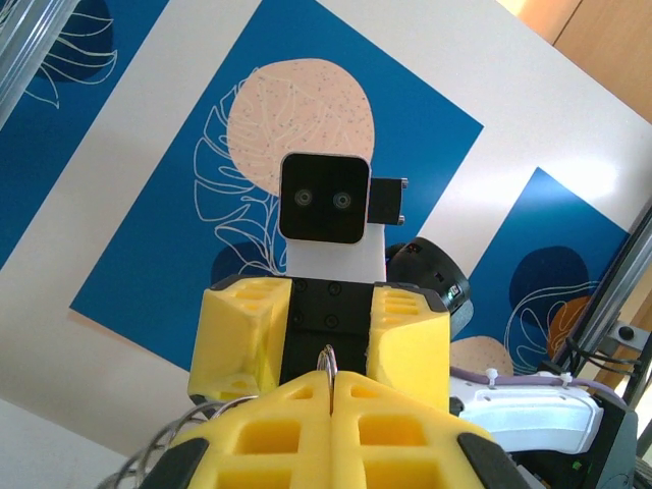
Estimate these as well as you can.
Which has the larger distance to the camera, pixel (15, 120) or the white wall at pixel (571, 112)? The white wall at pixel (571, 112).
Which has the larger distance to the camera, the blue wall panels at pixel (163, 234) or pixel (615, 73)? Pixel (615, 73).
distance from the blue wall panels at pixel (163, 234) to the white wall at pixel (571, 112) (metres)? 0.734 m.
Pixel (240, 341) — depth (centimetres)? 10.9 cm.
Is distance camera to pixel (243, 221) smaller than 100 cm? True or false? True.
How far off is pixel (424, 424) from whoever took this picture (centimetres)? 6.8 cm.
